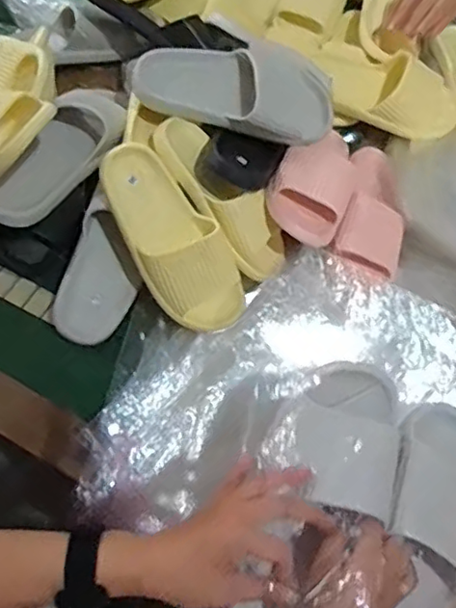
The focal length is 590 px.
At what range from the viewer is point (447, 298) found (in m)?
0.838

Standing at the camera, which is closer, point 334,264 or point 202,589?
point 202,589

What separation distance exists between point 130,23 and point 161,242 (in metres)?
0.423

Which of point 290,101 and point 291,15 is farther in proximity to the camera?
point 291,15

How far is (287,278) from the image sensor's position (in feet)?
2.506

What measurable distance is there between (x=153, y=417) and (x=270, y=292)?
0.708 ft

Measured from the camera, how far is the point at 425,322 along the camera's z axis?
0.603 metres

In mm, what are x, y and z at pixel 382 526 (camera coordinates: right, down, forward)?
(125, 181, 481)

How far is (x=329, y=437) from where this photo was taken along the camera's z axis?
1.667ft

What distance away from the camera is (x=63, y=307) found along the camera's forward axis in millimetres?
736

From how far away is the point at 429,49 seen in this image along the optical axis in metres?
0.929

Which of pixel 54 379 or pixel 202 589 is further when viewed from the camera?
pixel 54 379

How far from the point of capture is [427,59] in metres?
0.936

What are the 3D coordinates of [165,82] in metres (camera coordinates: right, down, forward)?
(-0.079, -0.281, 0.753)

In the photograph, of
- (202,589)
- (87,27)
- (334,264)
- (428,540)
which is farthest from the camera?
(87,27)

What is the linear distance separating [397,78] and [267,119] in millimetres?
235

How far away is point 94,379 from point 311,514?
38.1cm

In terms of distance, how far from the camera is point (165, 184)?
2.345 ft

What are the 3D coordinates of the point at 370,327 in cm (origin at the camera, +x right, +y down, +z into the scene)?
(14.6, 2.4, 60.4)

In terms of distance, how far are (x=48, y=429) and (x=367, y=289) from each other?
16.16 inches

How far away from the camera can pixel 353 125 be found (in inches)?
35.48

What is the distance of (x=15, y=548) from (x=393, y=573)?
0.288 meters

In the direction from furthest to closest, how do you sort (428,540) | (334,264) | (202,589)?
(334,264)
(428,540)
(202,589)
